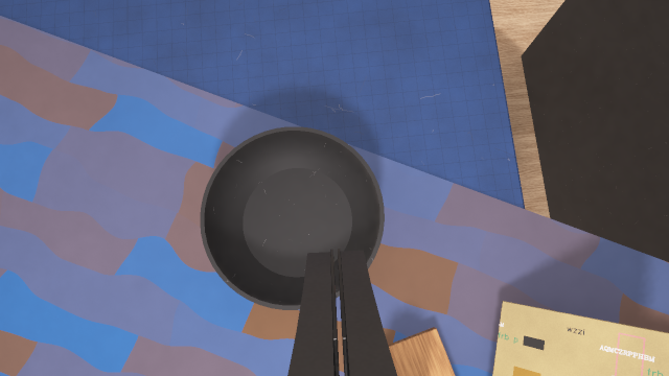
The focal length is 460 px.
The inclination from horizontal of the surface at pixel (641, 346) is 40°.
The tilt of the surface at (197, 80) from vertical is 89°.
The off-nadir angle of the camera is 11°.
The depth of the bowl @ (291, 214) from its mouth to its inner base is 4 centimeters.
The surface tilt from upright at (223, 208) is 33°.
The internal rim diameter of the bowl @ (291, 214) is 13 centimeters.
